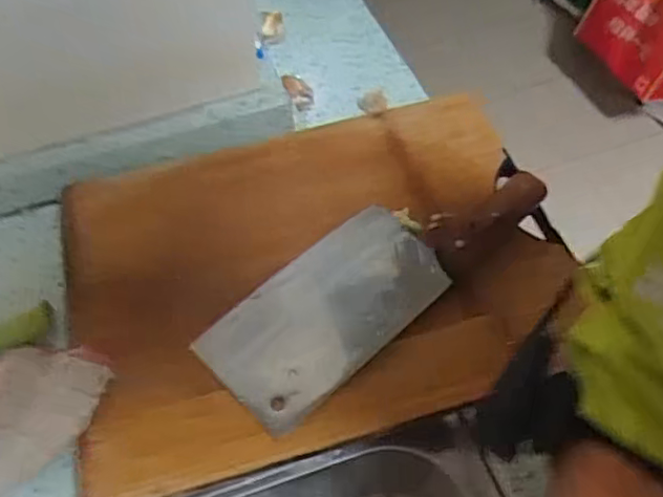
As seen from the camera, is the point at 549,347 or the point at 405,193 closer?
the point at 549,347

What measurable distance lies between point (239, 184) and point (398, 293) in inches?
6.89

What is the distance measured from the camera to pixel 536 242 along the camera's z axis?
1.680ft

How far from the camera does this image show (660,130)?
1.806 meters

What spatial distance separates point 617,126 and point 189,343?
5.276 ft

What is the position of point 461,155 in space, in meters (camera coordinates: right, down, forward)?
(0.117, -0.084, 0.570)

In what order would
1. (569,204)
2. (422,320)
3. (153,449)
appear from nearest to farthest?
1. (153,449)
2. (422,320)
3. (569,204)

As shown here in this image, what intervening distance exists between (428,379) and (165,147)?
0.321 meters

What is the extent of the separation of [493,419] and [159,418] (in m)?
0.234

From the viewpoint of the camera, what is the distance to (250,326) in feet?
1.557

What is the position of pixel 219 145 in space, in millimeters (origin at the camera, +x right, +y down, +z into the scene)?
(-106, -98, 597)

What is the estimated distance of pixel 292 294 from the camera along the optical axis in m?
0.483

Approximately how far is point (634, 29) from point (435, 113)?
1.192 meters

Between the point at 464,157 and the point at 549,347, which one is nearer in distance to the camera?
the point at 549,347

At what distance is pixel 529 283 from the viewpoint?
1.603 feet

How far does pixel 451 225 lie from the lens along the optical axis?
527 millimetres

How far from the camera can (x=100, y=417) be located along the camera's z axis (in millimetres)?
436

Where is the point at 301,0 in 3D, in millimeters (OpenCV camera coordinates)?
(-34, -286, 727)

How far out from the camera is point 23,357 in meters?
0.471

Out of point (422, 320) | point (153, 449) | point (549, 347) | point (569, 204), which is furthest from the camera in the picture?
point (569, 204)

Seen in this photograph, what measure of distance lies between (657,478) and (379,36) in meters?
0.537

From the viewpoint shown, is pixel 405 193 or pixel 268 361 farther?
pixel 405 193

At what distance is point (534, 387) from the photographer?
33.4 centimetres
